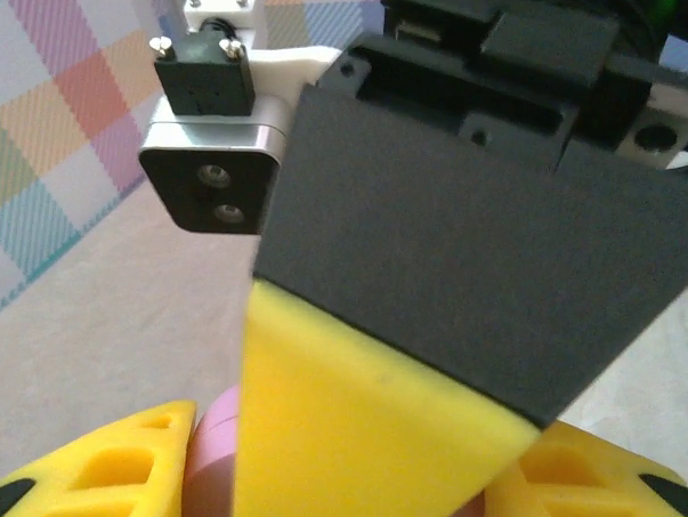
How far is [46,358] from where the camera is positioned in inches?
16.93

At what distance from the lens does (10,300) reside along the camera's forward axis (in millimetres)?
524

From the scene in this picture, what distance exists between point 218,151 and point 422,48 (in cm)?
6.1

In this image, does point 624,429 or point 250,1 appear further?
point 624,429

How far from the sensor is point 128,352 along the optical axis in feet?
1.392

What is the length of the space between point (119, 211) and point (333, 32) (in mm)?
404

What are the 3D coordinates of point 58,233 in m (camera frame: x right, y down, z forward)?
(-0.374, -0.033, 0.572)

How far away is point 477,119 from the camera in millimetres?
63

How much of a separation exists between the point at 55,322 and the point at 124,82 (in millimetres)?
369

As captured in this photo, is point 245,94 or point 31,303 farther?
point 31,303

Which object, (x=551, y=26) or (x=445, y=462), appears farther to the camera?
(x=551, y=26)

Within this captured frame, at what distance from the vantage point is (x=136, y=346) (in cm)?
42.8

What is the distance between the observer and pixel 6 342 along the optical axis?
45.2 cm

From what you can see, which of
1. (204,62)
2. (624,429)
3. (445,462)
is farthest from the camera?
(624,429)

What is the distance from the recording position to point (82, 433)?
367 mm

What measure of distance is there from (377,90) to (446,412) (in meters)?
0.061

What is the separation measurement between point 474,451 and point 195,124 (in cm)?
10.8

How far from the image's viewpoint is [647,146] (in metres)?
0.079

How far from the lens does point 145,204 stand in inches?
23.88

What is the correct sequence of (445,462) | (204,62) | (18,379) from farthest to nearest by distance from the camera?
(18,379) → (204,62) → (445,462)

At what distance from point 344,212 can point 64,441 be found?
0.419 m

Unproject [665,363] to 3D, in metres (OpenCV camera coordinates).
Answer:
(0.252, 0.082, 0.355)

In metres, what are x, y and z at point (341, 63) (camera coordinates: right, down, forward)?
(0.000, -0.033, 0.075)
